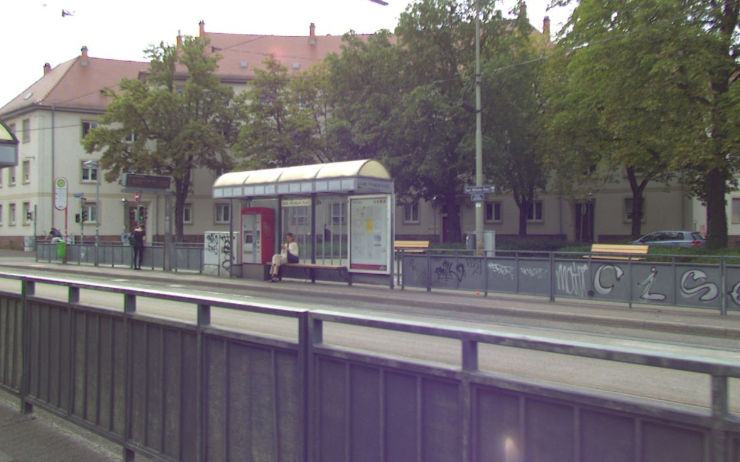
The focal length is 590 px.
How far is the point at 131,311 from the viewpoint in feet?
35.6

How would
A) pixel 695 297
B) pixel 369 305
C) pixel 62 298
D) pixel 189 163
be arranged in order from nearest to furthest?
pixel 695 297 < pixel 369 305 < pixel 62 298 < pixel 189 163

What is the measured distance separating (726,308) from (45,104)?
44.4 metres

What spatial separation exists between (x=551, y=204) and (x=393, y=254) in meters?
31.8

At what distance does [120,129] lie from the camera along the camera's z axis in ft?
145

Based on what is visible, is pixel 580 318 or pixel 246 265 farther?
pixel 246 265

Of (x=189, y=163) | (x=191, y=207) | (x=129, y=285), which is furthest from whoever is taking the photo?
(x=191, y=207)

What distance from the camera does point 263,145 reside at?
110 ft

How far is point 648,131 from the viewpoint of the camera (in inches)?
822

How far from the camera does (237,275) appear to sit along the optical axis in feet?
55.7

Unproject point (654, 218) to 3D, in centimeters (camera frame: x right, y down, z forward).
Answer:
(1850, -81, 3963)

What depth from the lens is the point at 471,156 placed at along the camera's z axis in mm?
25762

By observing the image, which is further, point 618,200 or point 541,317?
point 618,200

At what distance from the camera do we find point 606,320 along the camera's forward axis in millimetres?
9119

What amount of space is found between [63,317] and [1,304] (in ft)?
9.66

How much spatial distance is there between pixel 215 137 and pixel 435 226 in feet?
59.6

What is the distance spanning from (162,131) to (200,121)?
2619 millimetres

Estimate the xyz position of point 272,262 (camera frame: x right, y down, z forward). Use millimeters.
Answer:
(-2600, 804, 15595)

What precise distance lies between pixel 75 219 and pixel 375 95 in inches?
1047

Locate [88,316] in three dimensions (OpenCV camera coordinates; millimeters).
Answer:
(-4941, 1460, 10229)

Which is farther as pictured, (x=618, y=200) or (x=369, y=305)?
(x=618, y=200)

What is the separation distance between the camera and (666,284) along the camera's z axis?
34.4 ft

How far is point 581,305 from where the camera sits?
10970 millimetres
